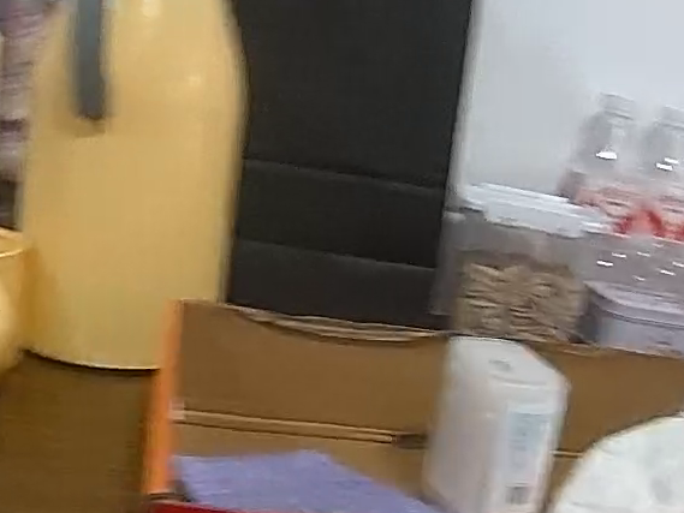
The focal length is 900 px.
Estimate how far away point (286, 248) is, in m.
0.70
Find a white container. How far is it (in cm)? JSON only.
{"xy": [498, 413], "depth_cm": 38.8}
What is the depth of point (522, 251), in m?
0.67
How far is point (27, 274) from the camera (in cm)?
55.5
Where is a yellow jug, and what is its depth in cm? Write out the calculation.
Position in the image: (131, 169)
Endpoints: (30, 110), (242, 130)
Span in the image = √((242 - 30)² + (130 - 110)²) = 213 px
Physical span ≈ 13.7 cm
Distance = focal length × physical span / span in the image = 900 × 13.7 / 213 = 57.9 cm
